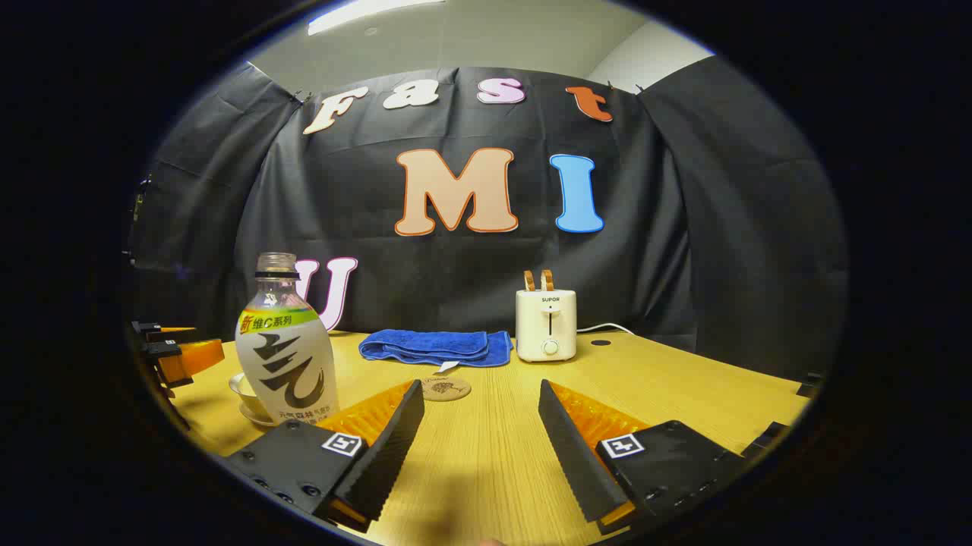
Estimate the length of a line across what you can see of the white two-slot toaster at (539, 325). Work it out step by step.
Real span ≈ 11.4 cm
Opposite edges: (515, 325), (575, 325)
Span in pixels = 575 - 515 = 60 px
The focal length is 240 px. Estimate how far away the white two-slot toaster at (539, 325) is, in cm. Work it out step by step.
Distance = focal length · real span / span in pixels = 240 · 11.4 / 60 = 45.6 cm
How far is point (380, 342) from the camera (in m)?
0.449
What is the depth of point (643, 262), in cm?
62.6
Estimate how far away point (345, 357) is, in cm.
43.4
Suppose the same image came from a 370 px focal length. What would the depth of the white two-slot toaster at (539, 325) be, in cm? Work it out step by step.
Distance = focal length · real span / span in pixels = 370 · 11.4 / 60 = 70.3 cm
